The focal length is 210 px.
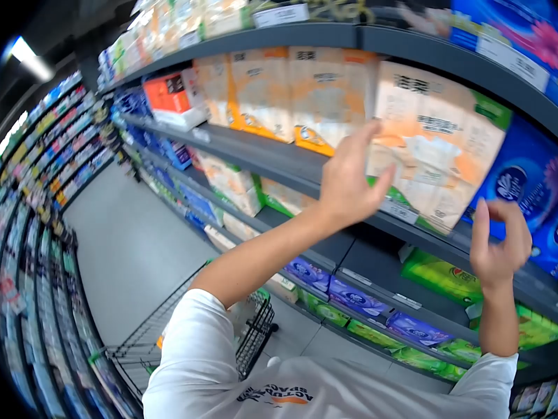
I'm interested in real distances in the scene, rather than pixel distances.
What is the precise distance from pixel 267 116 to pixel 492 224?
22.55 inches

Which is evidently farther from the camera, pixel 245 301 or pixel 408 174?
pixel 245 301

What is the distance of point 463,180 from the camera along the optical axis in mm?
236

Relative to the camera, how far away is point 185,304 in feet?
0.815

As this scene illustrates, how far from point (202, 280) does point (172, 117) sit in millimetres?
764

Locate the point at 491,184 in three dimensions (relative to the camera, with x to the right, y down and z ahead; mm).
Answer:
(392, -51, 248)

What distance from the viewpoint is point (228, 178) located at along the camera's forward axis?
0.789 meters

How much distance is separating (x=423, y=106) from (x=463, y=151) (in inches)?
3.50

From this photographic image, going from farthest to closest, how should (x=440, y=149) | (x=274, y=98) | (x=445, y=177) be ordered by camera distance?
(x=274, y=98)
(x=445, y=177)
(x=440, y=149)

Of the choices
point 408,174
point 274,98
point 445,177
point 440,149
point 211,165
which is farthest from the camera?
point 211,165

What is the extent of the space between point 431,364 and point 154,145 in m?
2.446

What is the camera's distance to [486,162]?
0.628 ft

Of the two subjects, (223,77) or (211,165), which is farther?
(211,165)

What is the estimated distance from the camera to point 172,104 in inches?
27.24

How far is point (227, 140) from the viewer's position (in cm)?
65.0

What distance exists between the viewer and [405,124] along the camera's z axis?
258 mm

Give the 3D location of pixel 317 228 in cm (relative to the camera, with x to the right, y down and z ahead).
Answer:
(4.8, 2.3, 26.2)

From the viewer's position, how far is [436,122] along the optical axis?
8.60 inches

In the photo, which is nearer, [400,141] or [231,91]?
[400,141]

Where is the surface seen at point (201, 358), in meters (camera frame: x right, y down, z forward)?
(-0.089, 0.160, 0.181)

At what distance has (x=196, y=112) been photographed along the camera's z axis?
2.377 ft

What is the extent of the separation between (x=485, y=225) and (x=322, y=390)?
31.4cm

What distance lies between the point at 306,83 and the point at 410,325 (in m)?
0.912
